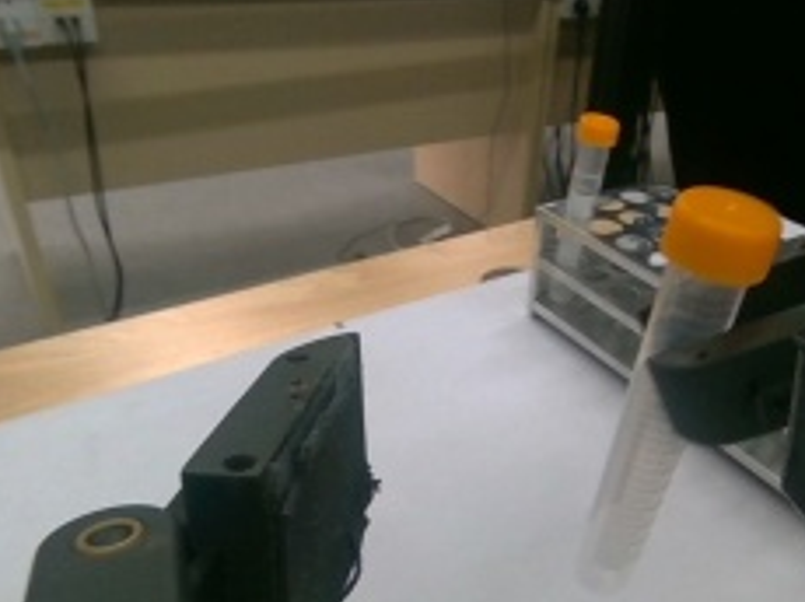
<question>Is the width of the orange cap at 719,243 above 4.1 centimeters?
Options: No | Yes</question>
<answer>No</answer>
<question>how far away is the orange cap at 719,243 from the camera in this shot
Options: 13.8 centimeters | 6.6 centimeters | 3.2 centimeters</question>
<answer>13.8 centimeters</answer>
